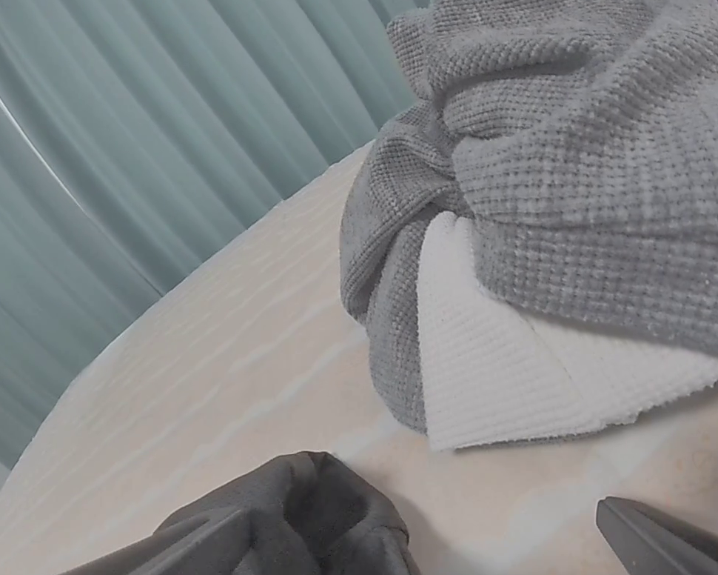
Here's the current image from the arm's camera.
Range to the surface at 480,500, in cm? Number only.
10.7
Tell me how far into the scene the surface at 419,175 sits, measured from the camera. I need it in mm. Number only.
179
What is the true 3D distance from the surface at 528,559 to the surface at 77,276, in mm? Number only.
1741
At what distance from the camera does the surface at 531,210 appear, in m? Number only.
0.077
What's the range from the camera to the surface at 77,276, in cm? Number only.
136.7
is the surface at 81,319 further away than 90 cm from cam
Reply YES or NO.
YES
